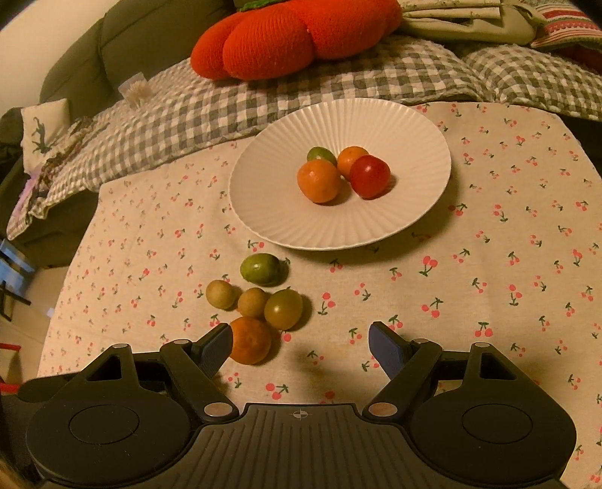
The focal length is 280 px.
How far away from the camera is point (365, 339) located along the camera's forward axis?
0.195 meters

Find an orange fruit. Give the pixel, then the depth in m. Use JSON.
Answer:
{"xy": [250, 340], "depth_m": 0.196}

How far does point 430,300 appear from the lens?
0.193 metres

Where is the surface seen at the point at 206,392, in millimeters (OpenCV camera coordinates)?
(-25, 34, 64)

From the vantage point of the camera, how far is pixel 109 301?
0.301 meters

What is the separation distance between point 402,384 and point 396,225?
0.478 feet

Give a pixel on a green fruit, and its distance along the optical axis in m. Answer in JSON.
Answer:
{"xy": [261, 269], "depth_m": 0.231}

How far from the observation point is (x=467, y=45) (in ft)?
1.137

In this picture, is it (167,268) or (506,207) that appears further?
(167,268)

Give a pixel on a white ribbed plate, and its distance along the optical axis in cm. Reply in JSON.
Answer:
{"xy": [285, 210], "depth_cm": 25.9}

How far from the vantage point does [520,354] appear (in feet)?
0.490

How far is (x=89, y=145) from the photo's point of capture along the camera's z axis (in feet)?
1.803

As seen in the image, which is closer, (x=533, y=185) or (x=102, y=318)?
(x=533, y=185)

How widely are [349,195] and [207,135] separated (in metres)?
0.256

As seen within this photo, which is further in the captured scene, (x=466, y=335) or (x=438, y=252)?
(x=438, y=252)

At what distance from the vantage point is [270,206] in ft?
0.856

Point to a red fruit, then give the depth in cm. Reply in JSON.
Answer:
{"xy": [370, 175], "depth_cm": 22.8}

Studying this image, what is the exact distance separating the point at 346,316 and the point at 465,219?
0.450 ft

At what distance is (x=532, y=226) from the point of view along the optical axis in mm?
191

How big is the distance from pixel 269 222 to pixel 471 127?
266 millimetres

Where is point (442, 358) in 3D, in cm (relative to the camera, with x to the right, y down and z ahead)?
(4.6, 3.2, 8.0)
